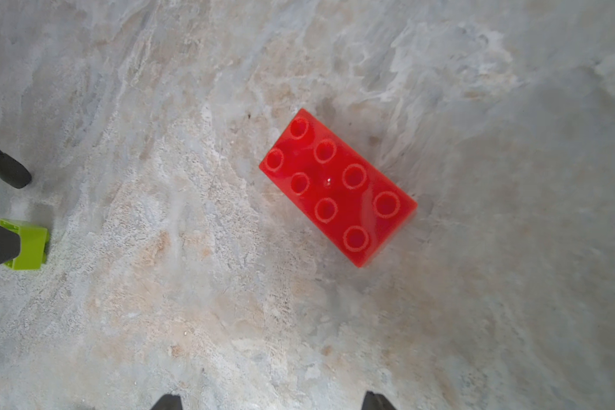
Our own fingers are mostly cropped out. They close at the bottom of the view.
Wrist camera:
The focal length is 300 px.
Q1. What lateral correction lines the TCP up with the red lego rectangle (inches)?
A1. The off-center distance of the red lego rectangle from the gripper centerline is 1.2 in right.

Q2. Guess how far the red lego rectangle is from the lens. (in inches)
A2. Relative to the camera, the red lego rectangle sits at a depth of 4.9 in.

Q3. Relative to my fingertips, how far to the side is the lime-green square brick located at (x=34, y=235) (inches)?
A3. Taken left-right from the claw, the lime-green square brick located at (x=34, y=235) is located 7.3 in left.

